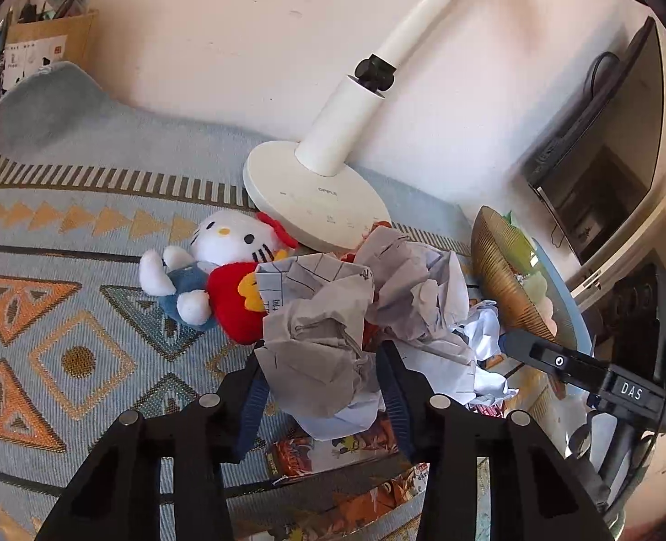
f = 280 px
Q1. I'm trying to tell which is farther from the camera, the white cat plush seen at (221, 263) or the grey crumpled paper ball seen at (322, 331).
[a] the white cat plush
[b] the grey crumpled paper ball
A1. [a]

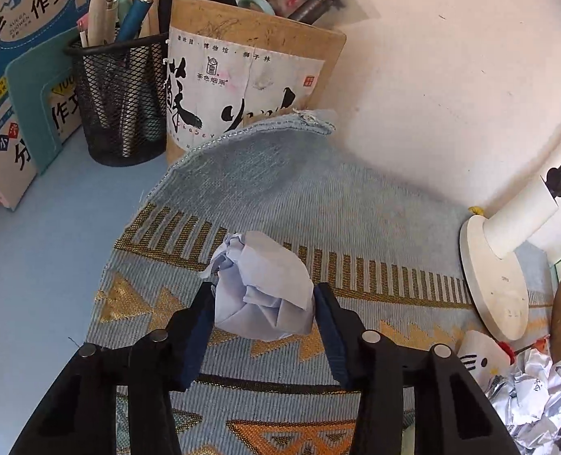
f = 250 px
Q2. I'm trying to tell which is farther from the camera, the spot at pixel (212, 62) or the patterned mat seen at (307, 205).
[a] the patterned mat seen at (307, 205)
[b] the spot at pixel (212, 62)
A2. [a]

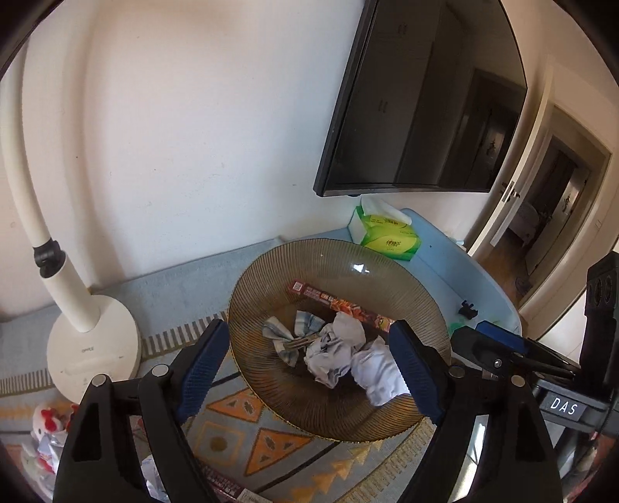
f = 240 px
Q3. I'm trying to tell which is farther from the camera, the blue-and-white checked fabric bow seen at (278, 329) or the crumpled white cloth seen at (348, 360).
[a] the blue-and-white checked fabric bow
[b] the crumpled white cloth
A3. [a]

